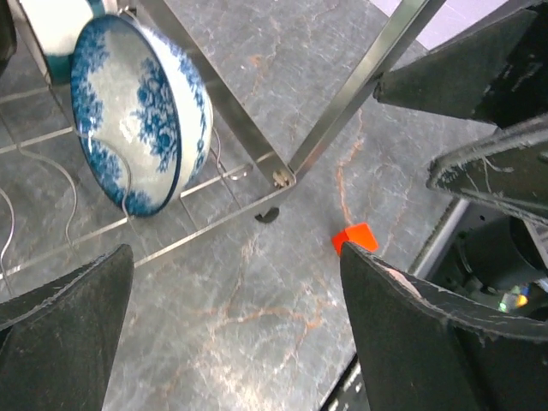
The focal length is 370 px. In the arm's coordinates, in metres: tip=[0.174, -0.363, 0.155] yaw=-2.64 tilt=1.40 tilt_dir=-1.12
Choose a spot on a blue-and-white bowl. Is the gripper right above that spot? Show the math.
Blue-and-white bowl: pixel (140, 112)
Going straight down, the gripper lands at: (183, 324)
Error right in the image ~ -0.049 m
Error up in the image ~ 0.117 m
Image right, in the arm's axes = (cos(yaw), sin(yaw)) = (cos(-2.64), sin(-2.64)) = (-0.877, -0.481)
Image up, in the arm's axes = (-sin(yaw), cos(yaw)) = (0.481, -0.877)
Move = error right * image right + error up * image up = -0.049 * (-0.877, -0.481) + 0.117 * (0.481, -0.877) = (0.099, -0.079) m
New position = tip + move = (0.174, -0.363) + (0.099, -0.079) = (0.273, -0.442) m
Length of the move = sqrt(0.099**2 + (-0.079)**2) = 0.127 m
Lined up (within 0.02 m)? 0.127 >= 0.02, so no
